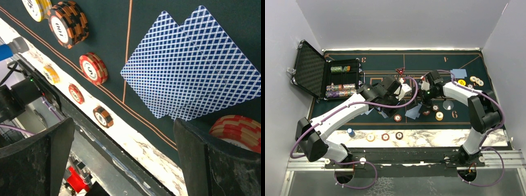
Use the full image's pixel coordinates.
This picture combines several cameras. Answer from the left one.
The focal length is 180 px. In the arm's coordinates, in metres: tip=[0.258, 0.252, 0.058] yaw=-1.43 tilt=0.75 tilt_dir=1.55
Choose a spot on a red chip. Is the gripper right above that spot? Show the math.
Red chip: at (93, 68)
Where the gripper would land: (154, 96)
Offset right in the picture ≈ -0.078 m
Offset up in the picture ≈ 0.002 m
Picture right, in the arm's axes = (cos(yaw), sin(yaw)) = (cos(-1.43), sin(-1.43)) = (0.140, -0.990)
Picture up, in the arm's axes = (-sin(yaw), cos(yaw)) = (0.990, 0.140)
Move = offset right × picture right + offset up × picture up = -0.078 × (0.140, -0.990) + 0.002 × (0.990, 0.140) = (-0.009, 0.077) m
Target = tip + move = (0.258, 0.252) + (-0.009, 0.077) = (0.249, 0.329) m
Distance to move = √((-0.009)² + 0.077²) = 0.078 m
Lined up (within 0.02 m)? 0.078 ≥ 0.02, so no
